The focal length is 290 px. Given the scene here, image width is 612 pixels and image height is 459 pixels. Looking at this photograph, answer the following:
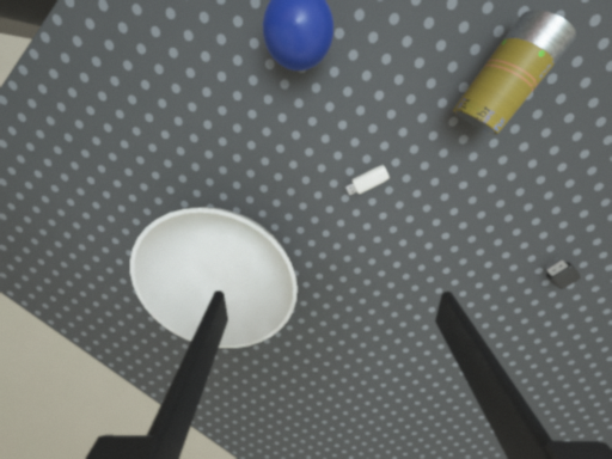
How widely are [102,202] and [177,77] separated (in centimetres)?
13.0

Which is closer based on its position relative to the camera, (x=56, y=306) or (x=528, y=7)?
(x=528, y=7)

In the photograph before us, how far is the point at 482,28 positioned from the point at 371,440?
44.5 cm

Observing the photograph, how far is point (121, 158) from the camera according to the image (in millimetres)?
239

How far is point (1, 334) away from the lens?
1684 mm

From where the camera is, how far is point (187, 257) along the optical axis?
268 mm

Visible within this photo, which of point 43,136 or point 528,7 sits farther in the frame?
point 43,136

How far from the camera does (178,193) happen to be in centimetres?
24.9

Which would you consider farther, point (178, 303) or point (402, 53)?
point (178, 303)

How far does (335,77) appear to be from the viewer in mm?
206

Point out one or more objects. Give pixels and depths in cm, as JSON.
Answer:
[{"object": "plug", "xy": [368, 181], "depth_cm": 22.7}, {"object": "battery", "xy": [515, 69], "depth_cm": 17.1}, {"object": "bowl", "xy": [209, 263], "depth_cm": 27.3}, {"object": "ball", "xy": [298, 32], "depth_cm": 16.0}]

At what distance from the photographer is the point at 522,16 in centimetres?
17.2

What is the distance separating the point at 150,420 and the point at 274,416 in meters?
2.138

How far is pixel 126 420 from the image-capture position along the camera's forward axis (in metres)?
1.966

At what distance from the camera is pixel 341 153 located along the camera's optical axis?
0.228 m

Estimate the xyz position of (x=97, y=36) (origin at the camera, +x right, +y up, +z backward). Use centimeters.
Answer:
(-14.5, 13.4, -20.3)

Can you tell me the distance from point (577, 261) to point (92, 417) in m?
2.703

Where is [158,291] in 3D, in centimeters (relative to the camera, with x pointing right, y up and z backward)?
(-12.9, -5.4, -25.5)
